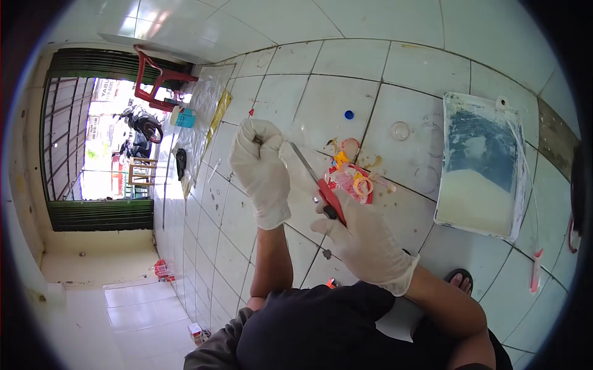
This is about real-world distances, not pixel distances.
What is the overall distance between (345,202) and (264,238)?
0.128m

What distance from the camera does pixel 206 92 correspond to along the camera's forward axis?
1.307m

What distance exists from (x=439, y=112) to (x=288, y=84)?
2.041ft

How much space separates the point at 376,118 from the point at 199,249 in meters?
1.451

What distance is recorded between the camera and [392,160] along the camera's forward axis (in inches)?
19.81

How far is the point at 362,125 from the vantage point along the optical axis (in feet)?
1.833

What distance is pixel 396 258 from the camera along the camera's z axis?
17.9 cm

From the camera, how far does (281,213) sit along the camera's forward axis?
0.819 feet

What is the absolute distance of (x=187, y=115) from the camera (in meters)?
1.320

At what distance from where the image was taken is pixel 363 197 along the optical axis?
535 mm

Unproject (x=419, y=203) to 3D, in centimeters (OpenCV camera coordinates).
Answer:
(34.6, 4.2, 45.3)

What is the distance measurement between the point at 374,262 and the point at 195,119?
1667 mm

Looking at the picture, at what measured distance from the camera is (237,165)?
0.216 m

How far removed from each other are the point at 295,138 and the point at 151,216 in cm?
329.7

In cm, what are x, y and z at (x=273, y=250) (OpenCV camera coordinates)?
(-3.5, 9.7, 28.4)

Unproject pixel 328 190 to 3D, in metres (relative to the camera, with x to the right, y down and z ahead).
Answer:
(0.040, 0.002, 0.234)

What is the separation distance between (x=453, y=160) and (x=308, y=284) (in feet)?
2.160

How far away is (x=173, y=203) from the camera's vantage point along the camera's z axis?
1.735m
